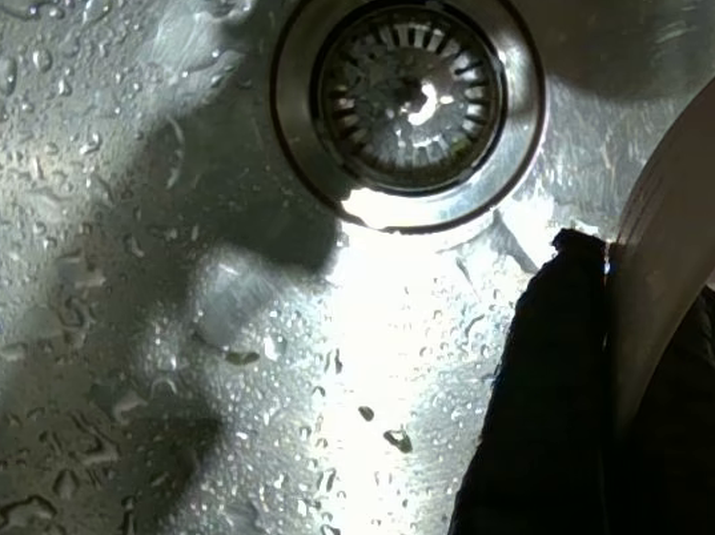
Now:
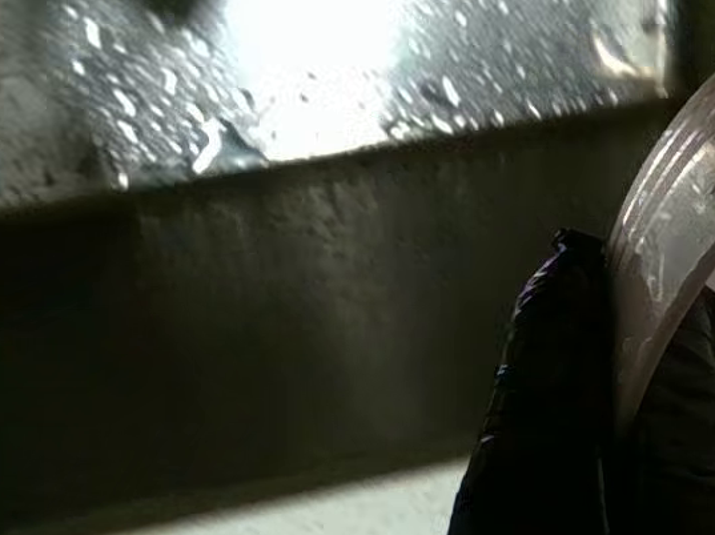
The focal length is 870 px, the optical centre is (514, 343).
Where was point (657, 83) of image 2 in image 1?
out of view
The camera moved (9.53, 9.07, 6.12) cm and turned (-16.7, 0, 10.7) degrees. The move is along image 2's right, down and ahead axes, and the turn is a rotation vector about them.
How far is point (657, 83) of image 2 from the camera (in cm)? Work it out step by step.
In image 1: out of view, so can't triangulate
Estimated depth ≈ 45.3 cm
